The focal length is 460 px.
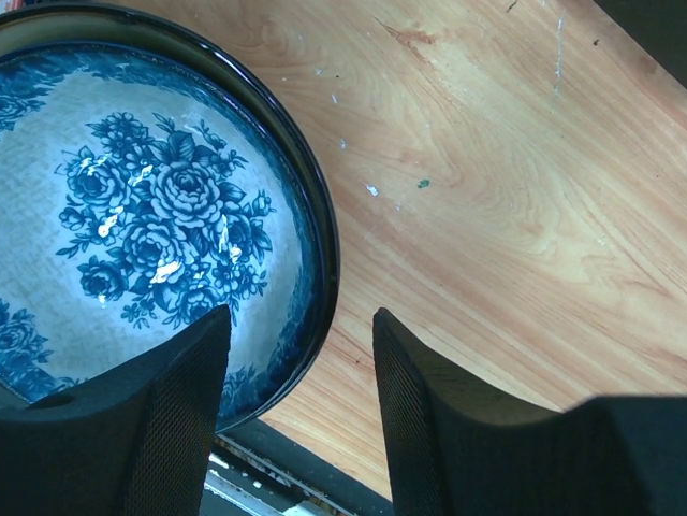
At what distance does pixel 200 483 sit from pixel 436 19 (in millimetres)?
206

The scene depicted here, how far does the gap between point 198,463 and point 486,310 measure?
0.586 ft

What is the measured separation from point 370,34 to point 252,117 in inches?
4.45

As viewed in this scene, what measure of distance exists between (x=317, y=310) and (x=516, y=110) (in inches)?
6.02

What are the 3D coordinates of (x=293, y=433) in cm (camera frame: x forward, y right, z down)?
(25.9, -2.9, 9.9)

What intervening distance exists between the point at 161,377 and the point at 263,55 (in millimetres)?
169

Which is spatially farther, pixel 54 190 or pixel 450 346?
pixel 450 346

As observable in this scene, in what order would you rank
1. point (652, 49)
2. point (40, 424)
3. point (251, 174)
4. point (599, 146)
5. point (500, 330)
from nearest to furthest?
point (40, 424) < point (251, 174) < point (652, 49) < point (599, 146) < point (500, 330)

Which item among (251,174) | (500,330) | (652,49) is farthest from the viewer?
(500,330)

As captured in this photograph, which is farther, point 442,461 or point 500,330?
point 500,330

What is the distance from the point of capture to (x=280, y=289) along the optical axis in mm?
146

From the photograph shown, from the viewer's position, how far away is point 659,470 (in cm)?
3.3

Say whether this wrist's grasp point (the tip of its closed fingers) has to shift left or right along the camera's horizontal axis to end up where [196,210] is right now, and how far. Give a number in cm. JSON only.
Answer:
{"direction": "left", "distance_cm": 3.7}

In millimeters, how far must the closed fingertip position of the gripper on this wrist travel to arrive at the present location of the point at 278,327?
8

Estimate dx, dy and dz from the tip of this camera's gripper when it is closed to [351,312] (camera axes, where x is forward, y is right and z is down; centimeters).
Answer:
(9.4, 1.8, 1.0)

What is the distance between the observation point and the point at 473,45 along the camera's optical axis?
214 millimetres

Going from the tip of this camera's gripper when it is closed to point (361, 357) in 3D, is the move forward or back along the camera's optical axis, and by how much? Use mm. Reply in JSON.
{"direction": "forward", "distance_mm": 101}

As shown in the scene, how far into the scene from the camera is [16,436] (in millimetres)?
44

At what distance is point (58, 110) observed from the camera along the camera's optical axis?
12.9 cm

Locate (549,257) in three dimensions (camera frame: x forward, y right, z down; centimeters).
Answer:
(24.2, 10.5, 0.0)

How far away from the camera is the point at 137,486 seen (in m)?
0.073

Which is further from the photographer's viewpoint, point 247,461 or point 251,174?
point 247,461

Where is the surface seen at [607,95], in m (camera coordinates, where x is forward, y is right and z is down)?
(0.224, 0.125, -0.077)

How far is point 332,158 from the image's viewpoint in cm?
22.3

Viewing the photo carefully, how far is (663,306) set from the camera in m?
0.253

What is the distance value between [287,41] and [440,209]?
0.353 feet

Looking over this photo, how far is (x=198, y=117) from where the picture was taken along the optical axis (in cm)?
13.7
